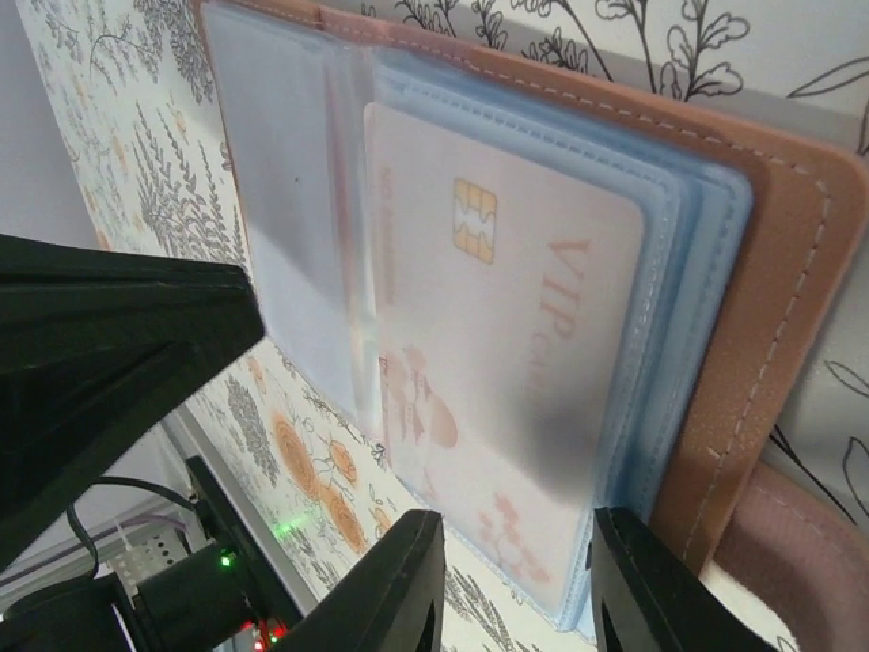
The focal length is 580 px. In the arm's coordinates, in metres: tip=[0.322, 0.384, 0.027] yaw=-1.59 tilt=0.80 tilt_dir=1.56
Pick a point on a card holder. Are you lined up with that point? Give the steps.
Card holder: pixel (809, 182)
Where the gripper would land if it went straight down: (557, 515)
Error right in the picture ~ 0.028 m
Error up in the picture ~ 0.059 m
Picture right, in the arm's axes = (cos(yaw), sin(yaw)) = (cos(-1.59), sin(-1.59)) = (-0.019, -1.000)
Picture up, in the arm's axes = (-sin(yaw), cos(yaw)) = (1.000, -0.019)
Move = error right * picture right + error up * picture up = 0.028 * (-0.019, -1.000) + 0.059 * (1.000, -0.019) = (0.058, -0.029) m
New position = tip + move = (0.322, 0.384) + (0.058, -0.029) = (0.380, 0.355) m
Length of the move = sqrt(0.058**2 + (-0.029)**2) = 0.065 m
Lined up (within 0.02 m)? 0.065 >= 0.02, so no
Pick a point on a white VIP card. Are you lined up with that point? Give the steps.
White VIP card: pixel (505, 251)
Where the gripper would land if it went straight down: (557, 515)
Error right in the picture ~ -0.009 m
Error up in the picture ~ 0.045 m
Picture right, in the arm's axes = (cos(yaw), sin(yaw)) = (cos(-1.59), sin(-1.59)) = (-0.019, -1.000)
Picture up, in the arm's axes = (-sin(yaw), cos(yaw)) = (1.000, -0.019)
Move = error right * picture right + error up * picture up = -0.009 * (-0.019, -1.000) + 0.045 * (1.000, -0.019) = (0.045, 0.008) m
New position = tip + move = (0.322, 0.384) + (0.045, 0.008) = (0.367, 0.392) m
Length of the move = sqrt(0.045**2 + 0.008**2) = 0.046 m
Lined up (within 0.02 m)? 0.046 >= 0.02, so no
